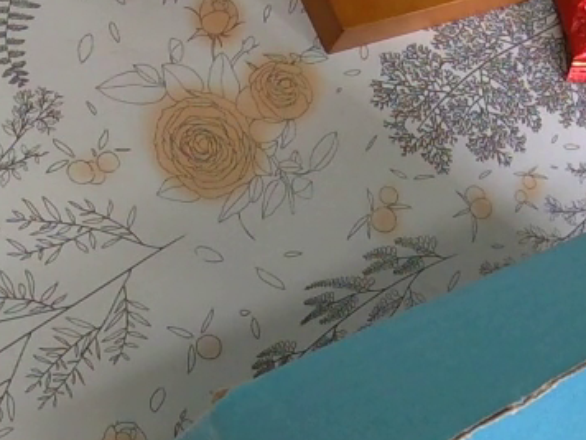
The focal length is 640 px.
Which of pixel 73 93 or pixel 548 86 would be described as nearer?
pixel 73 93

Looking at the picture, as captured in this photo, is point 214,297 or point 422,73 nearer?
point 214,297

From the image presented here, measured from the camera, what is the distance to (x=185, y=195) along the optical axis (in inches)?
9.41

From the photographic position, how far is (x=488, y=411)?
93 millimetres

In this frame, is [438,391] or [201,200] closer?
[438,391]

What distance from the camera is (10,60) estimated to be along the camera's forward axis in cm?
23.2

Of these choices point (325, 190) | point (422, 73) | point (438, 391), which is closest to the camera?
point (438, 391)

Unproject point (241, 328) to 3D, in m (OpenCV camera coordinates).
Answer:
(-0.019, 0.040, 0.230)

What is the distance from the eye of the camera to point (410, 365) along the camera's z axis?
0.102 m

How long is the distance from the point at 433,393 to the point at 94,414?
14.4 centimetres

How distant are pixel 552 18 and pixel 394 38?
92 millimetres

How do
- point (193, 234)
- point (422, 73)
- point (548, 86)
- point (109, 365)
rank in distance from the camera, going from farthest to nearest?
1. point (548, 86)
2. point (422, 73)
3. point (193, 234)
4. point (109, 365)

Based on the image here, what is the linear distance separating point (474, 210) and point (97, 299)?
16.2 centimetres

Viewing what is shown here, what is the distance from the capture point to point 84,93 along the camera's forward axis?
0.238 metres

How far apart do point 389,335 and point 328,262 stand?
0.466 feet

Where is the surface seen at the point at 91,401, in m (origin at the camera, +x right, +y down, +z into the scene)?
(-0.067, 0.060, 0.205)

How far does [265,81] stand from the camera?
26.6 centimetres

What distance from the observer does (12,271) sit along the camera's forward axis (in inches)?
8.24

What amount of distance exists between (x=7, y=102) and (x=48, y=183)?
0.109 ft

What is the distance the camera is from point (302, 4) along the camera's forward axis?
28.4 centimetres

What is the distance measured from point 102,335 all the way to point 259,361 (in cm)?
5.6

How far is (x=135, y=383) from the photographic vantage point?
212 millimetres

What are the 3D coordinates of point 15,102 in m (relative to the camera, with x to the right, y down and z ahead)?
(-0.100, -0.042, 0.228)
